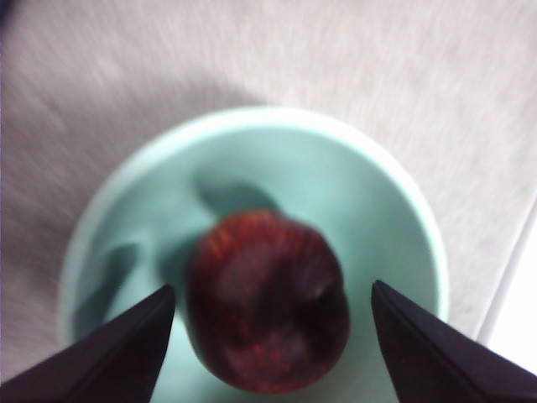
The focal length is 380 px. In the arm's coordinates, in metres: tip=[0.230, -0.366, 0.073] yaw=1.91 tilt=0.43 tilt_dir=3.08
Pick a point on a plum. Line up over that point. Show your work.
Plum: pixel (268, 311)
Going straight down, the gripper lands at: (277, 293)
Gap right in the picture ≈ -0.007 m
Gap up in the picture ≈ -0.001 m
Picture right, in the arm's axes = (cos(yaw), sin(yaw)) = (cos(1.91), sin(1.91)) = (-0.333, 0.943)
Picture up, in the arm's axes = (-sin(yaw), cos(yaw)) = (-0.943, -0.333)
Move = gap right × picture right + gap up × picture up = -0.007 × (-0.333, 0.943) + (-0.001) × (-0.943, -0.333) = (0.003, -0.006) m
Target = tip + move = (0.230, -0.366) + (0.003, -0.006) = (0.233, -0.372) m
Distance to move = √(0.003² + (-0.006)²) = 0.007 m
Lined up already (within 0.02 m)? 0.007 < 0.02, so yes
